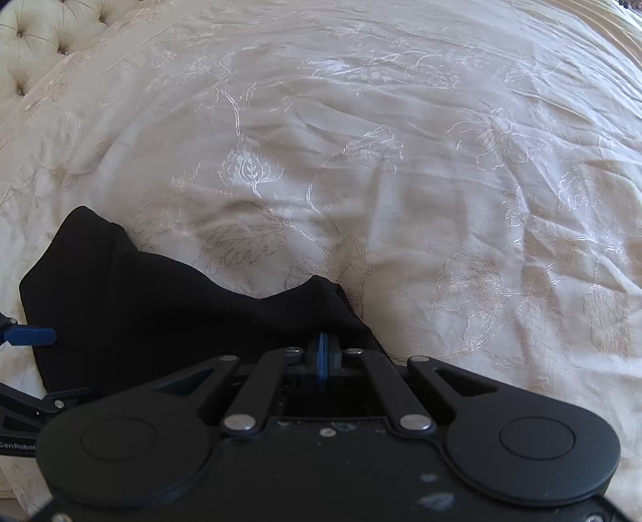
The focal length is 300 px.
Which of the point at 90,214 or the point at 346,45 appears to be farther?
the point at 346,45

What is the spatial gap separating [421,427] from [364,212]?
13.9 centimetres

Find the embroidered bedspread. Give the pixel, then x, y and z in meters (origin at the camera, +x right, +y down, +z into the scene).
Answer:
(401, 181), at (0.045, -0.052, 0.181)

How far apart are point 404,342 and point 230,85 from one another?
29.9 cm

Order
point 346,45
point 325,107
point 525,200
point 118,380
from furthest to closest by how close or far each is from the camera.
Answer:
point 346,45
point 325,107
point 525,200
point 118,380

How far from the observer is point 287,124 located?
216 millimetres

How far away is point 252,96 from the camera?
24.4 centimetres

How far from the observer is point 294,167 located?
0.648ft

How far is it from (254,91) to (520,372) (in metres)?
0.311

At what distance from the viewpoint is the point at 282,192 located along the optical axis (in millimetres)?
190

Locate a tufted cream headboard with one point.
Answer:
(40, 40)

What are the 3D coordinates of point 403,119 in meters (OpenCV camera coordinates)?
(0.056, -0.111, 0.205)

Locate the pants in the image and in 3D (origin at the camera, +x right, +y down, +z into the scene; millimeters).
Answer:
[161, 305], at (-90, 23, 139)

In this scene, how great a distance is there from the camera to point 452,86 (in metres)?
0.221

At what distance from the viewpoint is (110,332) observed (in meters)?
0.143

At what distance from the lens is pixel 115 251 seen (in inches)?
7.33

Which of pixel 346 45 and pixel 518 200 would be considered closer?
pixel 518 200

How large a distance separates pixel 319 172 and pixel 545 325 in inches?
6.80

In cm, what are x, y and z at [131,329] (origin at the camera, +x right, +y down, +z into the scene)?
(-11.4, 3.8, 14.0)

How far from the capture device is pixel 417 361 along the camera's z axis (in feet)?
0.283
